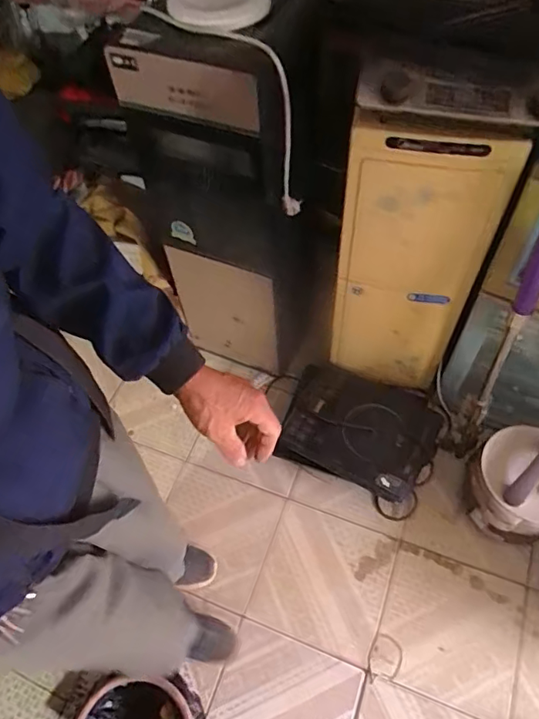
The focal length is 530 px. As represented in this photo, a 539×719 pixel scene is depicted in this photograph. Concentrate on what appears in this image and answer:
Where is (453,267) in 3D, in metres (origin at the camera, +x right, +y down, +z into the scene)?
(0.374, -0.186, 1.071)

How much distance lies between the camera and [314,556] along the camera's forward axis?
1320 mm

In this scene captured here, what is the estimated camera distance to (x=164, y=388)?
1.829ft

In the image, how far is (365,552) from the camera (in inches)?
51.92

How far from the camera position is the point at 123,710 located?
40.10 inches

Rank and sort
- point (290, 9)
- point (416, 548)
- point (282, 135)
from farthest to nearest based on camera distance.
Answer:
point (416, 548), point (290, 9), point (282, 135)

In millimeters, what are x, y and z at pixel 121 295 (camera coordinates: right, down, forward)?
(-139, -60, 491)

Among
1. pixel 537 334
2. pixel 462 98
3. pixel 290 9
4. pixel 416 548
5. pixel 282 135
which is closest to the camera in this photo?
pixel 462 98

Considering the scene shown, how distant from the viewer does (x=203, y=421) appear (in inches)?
21.35

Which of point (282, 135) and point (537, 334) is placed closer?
point (282, 135)

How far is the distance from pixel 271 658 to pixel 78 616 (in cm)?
77.4

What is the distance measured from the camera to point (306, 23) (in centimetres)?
113.6

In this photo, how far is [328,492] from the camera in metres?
1.392

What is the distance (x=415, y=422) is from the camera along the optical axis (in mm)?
1368

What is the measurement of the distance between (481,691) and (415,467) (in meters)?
0.492

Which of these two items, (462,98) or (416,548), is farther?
(416,548)

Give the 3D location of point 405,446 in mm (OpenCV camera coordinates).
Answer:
(341, 219, 1334)

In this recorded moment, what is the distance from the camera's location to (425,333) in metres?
1.278

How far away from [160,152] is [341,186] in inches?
21.45

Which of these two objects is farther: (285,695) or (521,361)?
(521,361)

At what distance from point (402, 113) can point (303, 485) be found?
3.061 ft

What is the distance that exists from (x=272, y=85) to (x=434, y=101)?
295 mm

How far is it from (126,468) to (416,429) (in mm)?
879
